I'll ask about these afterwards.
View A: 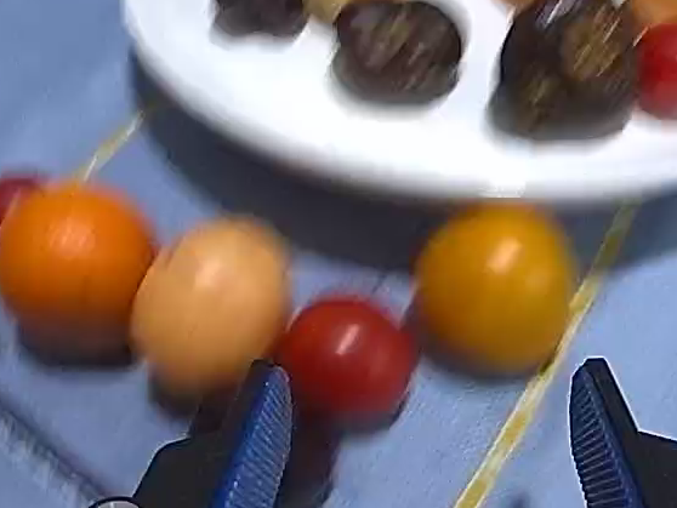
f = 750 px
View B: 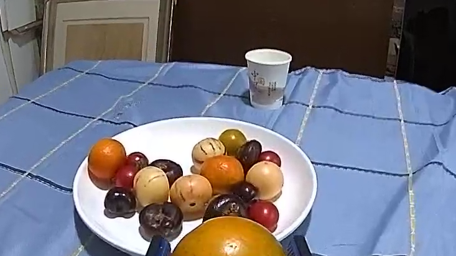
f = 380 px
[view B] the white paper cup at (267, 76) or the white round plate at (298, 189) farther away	The white paper cup
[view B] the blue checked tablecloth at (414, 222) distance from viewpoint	361 millimetres
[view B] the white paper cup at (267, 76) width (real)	62 millimetres
